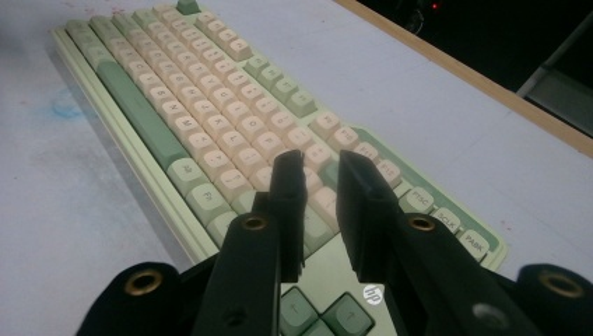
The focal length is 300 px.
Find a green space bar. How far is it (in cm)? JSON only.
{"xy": [161, 143], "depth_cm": 19.0}
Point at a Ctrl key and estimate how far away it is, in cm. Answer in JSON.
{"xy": [347, 318], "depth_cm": 14.1}
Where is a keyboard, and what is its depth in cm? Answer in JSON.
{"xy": [203, 108], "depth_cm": 21.6}
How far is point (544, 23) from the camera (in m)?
1.29
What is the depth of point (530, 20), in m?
1.33
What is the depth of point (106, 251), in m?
0.17
